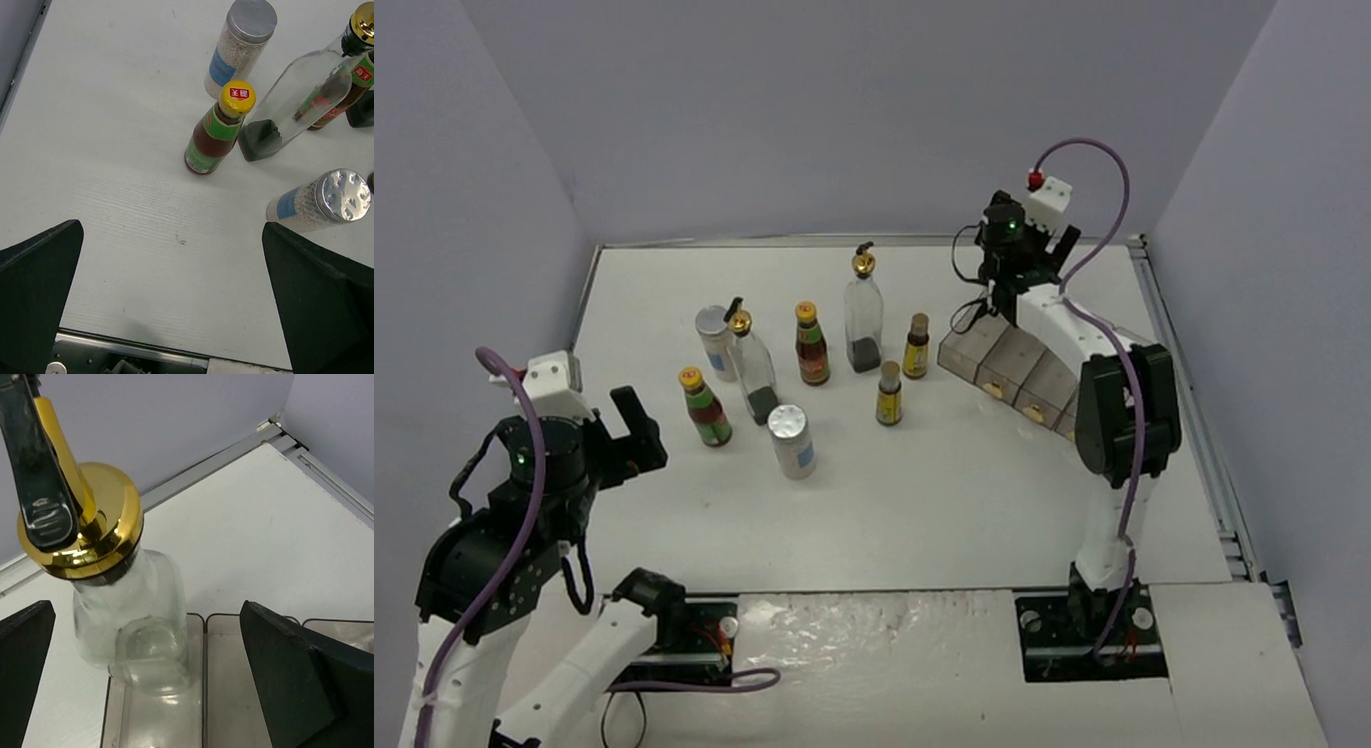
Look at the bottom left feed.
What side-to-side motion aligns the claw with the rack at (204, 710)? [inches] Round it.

right: 2 in

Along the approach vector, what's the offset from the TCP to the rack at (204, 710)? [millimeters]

7 mm

